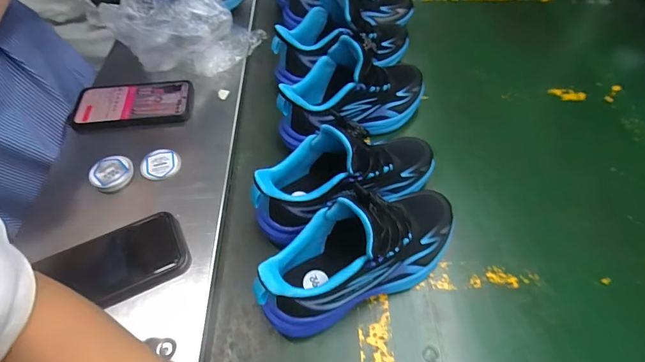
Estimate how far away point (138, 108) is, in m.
0.536
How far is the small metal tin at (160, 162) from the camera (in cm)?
48.3
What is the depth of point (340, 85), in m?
0.455
